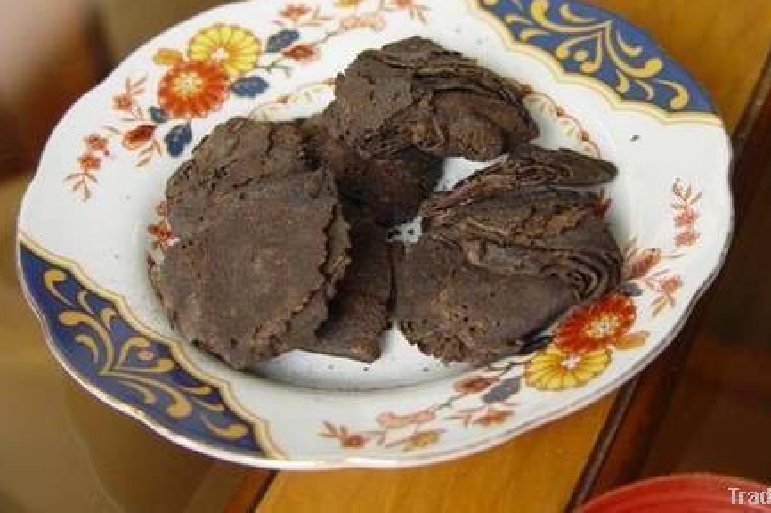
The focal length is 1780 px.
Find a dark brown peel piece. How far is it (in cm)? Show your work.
Location: (428, 104)
Endpoints: (335, 91), (531, 118)
Size in pixels = √((531 - 335)² + (118 - 91)²) = 198 px
Physical size ≈ 5.0 cm
Distance from the camera = focal length · physical size / size in pixels = 1780 · 5.0 / 198 = 44.9 cm
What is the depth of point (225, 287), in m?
0.419
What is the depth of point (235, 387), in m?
0.415
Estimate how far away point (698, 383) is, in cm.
43.7
